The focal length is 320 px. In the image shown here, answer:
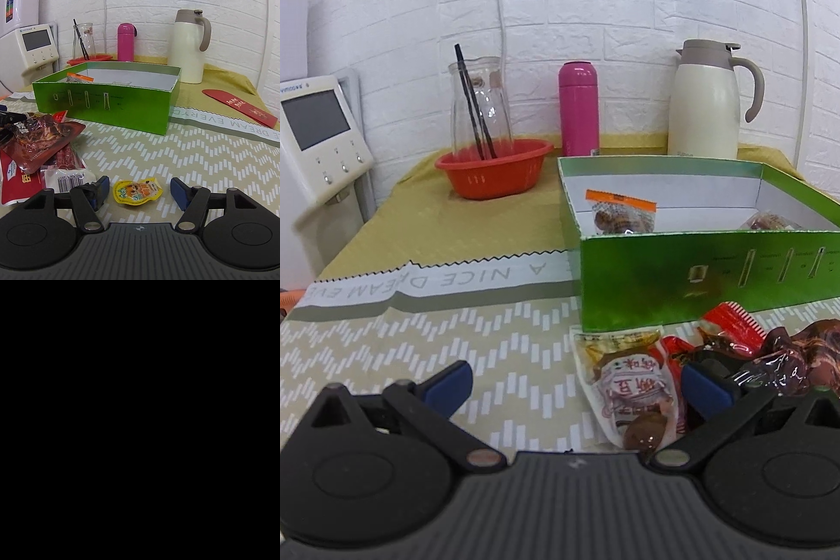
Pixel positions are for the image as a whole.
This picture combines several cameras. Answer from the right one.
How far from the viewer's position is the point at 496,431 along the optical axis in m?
0.151

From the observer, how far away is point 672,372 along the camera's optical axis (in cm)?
14.8

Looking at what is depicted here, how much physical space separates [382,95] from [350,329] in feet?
1.617

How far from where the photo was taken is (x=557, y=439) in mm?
146

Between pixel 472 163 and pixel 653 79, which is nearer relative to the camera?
pixel 472 163

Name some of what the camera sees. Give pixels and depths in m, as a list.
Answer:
- red bowl [495,170]: 0.409 m
- orange-topped packet [620,211]: 0.240 m
- green box [721,276]: 0.188 m
- dark brown packet [828,366]: 0.122 m

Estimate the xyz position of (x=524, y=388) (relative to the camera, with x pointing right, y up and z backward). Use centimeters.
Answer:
(-2.1, -6.1, -17.4)

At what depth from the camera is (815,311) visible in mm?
203

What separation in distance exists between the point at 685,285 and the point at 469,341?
14.6 cm

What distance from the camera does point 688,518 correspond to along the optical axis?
0.040 metres

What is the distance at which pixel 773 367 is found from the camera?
0.417ft

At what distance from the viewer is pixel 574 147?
0.489 m

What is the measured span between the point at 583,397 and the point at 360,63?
68.0cm

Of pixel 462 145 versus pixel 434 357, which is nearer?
pixel 434 357

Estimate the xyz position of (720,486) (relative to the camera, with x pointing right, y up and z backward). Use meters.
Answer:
(0.029, -0.038, -0.045)

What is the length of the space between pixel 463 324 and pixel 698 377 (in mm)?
165

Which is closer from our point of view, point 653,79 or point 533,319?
point 533,319

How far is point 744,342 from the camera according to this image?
171 millimetres
